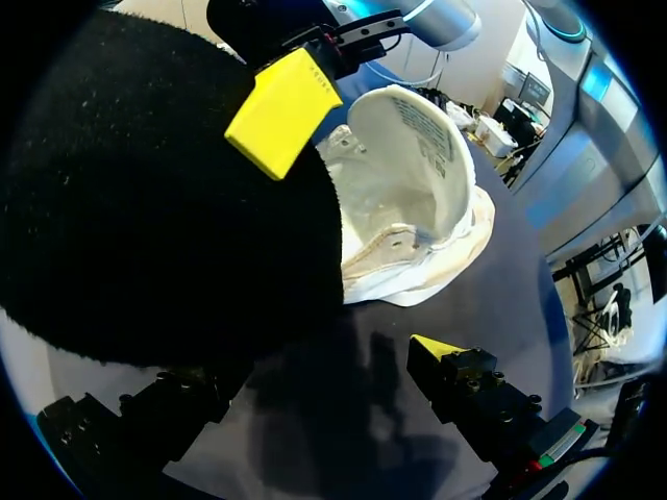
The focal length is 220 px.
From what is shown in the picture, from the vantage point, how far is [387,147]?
11.6 centimetres

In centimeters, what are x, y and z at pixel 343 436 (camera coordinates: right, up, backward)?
(1.0, -16.1, -14.6)

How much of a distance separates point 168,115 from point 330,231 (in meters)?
0.06

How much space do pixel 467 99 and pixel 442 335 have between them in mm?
2789

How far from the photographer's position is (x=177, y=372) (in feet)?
0.18

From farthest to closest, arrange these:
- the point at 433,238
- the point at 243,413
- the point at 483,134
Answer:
the point at 483,134 → the point at 243,413 → the point at 433,238

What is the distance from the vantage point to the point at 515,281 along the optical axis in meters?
0.21

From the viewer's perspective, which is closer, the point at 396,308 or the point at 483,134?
the point at 396,308

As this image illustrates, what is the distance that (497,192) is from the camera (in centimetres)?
27.5

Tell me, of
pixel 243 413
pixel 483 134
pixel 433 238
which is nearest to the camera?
pixel 433 238

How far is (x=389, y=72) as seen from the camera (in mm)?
450

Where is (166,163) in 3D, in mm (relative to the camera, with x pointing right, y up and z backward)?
(-32, 18, -31)

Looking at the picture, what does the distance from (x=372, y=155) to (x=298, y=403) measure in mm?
202

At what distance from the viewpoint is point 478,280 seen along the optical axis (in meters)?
0.21

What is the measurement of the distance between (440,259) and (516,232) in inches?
8.48

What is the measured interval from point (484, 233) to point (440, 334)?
0.10 meters

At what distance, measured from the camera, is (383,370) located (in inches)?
6.83

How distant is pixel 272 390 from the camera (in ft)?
0.53

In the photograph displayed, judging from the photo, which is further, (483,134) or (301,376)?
(483,134)

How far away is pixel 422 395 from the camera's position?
16.3cm

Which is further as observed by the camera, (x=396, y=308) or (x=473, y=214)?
(x=396, y=308)

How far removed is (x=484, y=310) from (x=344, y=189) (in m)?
0.20

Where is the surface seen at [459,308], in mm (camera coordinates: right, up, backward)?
(133, -56, -198)
